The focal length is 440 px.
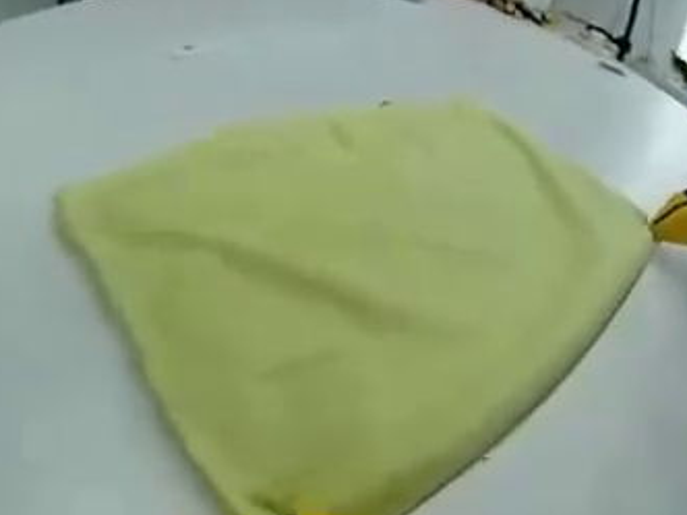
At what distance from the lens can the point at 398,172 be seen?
26.1 centimetres

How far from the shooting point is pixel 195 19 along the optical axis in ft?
1.715

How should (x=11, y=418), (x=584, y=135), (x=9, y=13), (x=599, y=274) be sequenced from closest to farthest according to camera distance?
(x=11, y=418) < (x=599, y=274) < (x=584, y=135) < (x=9, y=13)

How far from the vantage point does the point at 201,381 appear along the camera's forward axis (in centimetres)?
13.8

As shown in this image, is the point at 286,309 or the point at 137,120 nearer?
the point at 286,309

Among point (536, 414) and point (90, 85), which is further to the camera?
point (90, 85)

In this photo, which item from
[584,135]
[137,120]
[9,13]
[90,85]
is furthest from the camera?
[9,13]

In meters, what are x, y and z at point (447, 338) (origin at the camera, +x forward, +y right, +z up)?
(0.171, 0.043, -0.031)

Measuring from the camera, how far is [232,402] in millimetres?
134

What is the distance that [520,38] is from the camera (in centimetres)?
91.5

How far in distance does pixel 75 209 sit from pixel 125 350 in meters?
0.095

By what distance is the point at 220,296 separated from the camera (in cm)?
16.5

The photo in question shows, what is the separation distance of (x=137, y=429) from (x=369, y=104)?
0.302 metres

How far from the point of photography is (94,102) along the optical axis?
11.74 inches

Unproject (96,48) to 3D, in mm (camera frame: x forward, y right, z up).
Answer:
(411, -268, 257)

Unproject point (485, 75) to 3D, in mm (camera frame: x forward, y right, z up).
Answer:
(509, 187, 234)

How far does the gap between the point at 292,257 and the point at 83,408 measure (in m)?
0.104

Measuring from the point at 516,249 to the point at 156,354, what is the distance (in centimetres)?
18.8

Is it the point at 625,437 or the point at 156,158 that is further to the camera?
the point at 156,158

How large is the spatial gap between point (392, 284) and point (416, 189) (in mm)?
85

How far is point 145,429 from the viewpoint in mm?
125

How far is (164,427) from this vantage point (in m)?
0.127
